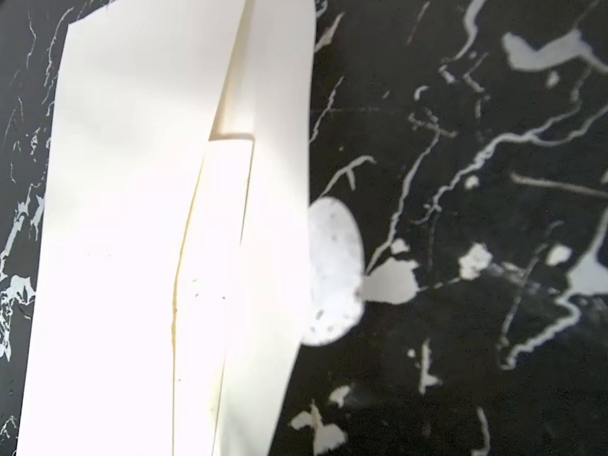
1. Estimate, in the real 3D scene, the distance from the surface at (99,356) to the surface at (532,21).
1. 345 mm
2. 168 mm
2
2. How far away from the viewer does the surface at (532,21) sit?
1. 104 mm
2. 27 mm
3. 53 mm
1
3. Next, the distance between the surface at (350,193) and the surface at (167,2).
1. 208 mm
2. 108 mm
2
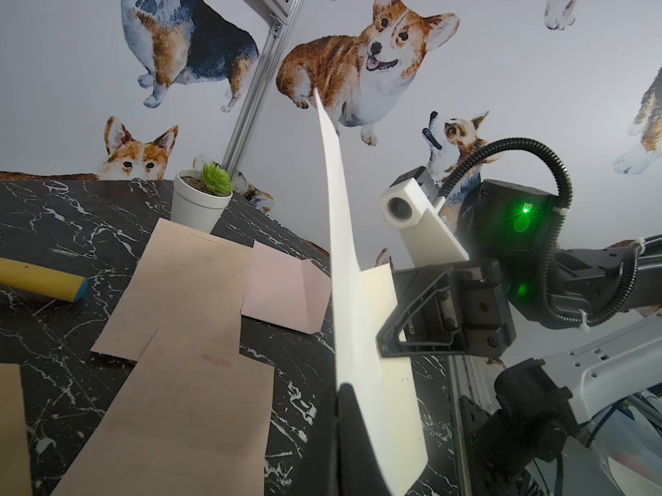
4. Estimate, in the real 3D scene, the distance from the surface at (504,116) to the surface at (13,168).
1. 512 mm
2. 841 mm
2
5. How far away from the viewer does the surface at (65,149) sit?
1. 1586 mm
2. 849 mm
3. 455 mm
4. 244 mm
3
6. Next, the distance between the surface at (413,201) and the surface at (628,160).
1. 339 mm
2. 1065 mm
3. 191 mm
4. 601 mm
4
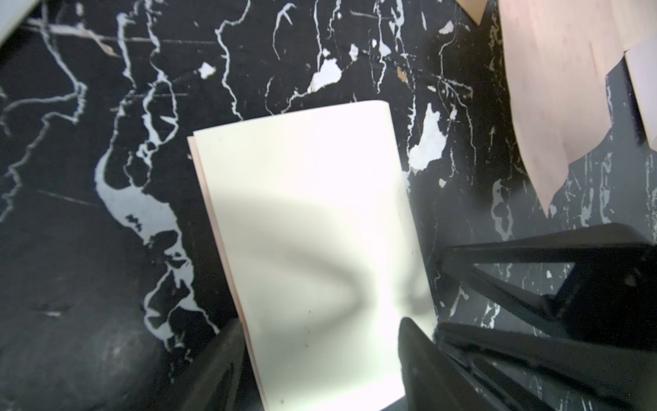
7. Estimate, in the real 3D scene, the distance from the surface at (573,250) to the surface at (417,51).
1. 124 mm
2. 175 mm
1
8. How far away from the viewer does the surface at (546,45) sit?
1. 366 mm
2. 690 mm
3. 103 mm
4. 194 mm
4
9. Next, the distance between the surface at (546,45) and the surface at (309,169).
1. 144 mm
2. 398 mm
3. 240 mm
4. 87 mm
3
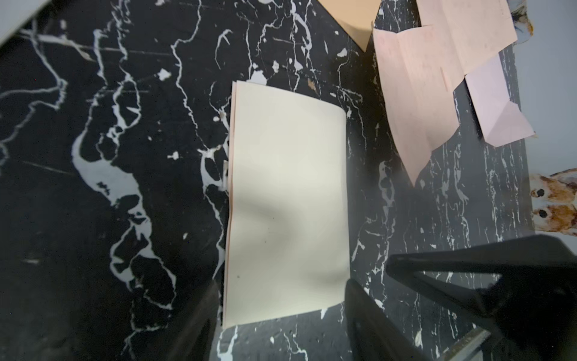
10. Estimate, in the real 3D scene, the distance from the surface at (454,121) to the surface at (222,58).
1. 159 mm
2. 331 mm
2
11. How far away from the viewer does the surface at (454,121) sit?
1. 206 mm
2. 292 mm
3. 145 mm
2
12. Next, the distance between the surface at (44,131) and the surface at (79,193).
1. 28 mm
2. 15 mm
1
